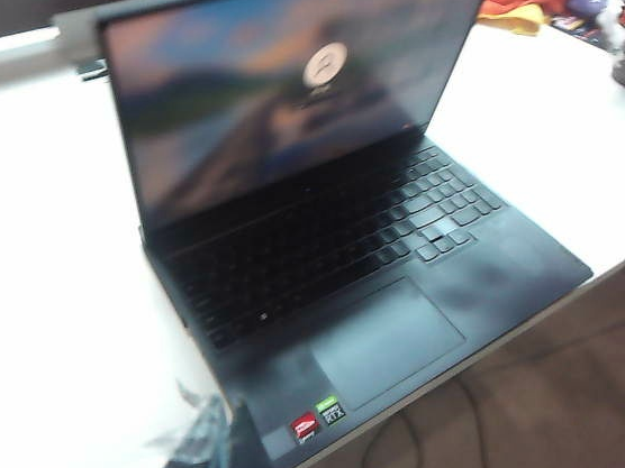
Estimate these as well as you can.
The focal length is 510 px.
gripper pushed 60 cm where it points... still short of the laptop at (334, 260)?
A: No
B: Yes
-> A: No
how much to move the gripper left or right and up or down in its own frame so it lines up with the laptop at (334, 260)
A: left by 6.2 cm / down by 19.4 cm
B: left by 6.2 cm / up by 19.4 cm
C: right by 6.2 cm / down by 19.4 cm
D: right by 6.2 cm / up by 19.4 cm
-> C: right by 6.2 cm / down by 19.4 cm
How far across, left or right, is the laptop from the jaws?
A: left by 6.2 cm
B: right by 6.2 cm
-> B: right by 6.2 cm
